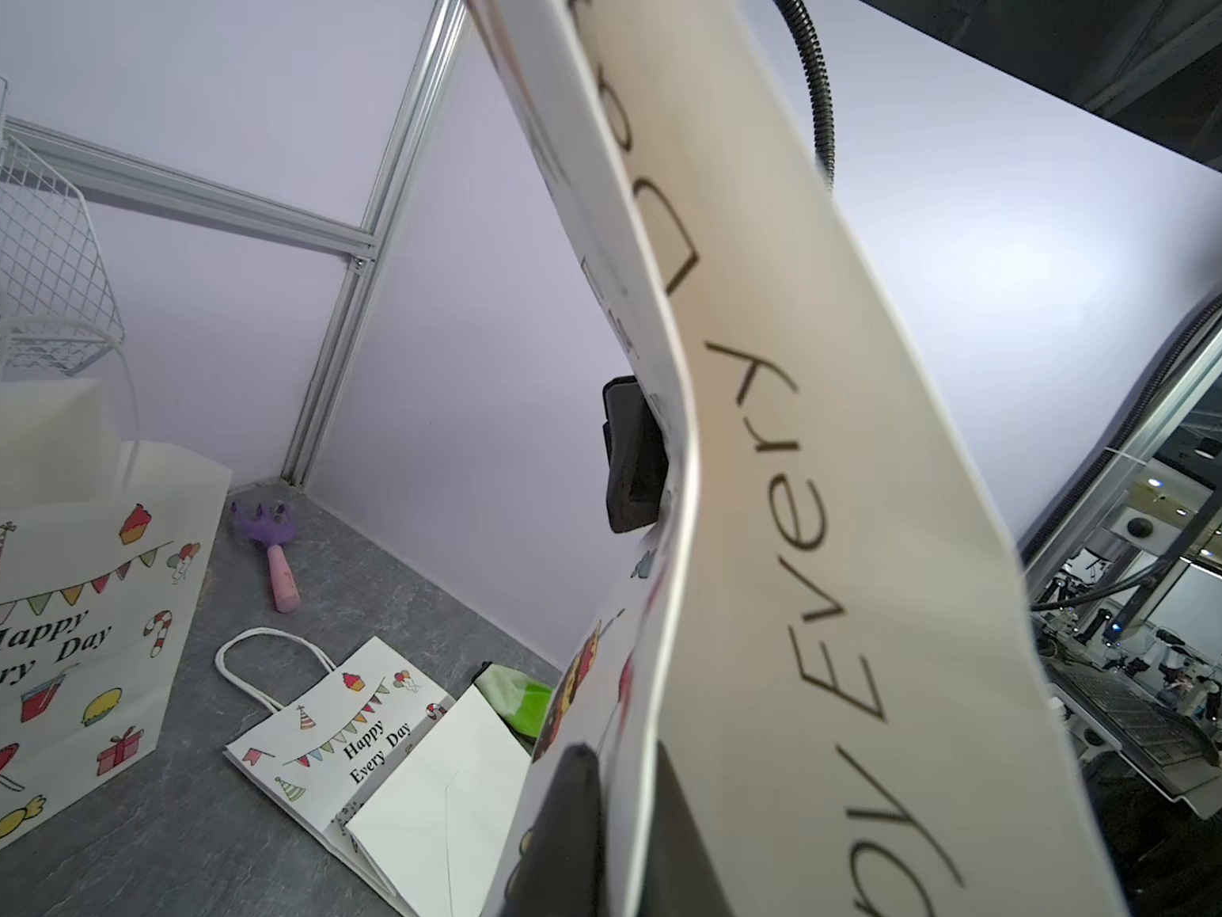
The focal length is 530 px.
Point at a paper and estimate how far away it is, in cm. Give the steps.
Pixel: (430, 829)
Opposite edges: (398, 893), (523, 751)
Apparent span = √((523 − 398)² + (893 − 751)²) = 189 px
True span ≈ 19.4 cm
Depth = focal length × true span / apparent span = 530 × 19.4 / 189 = 54.4 cm
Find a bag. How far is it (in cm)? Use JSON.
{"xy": [13, 622], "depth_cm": 30.3}
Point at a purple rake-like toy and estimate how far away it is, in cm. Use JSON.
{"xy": [271, 532], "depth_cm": 72.9}
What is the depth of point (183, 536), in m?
0.381
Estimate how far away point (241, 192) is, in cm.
60.5
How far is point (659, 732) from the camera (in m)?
0.093
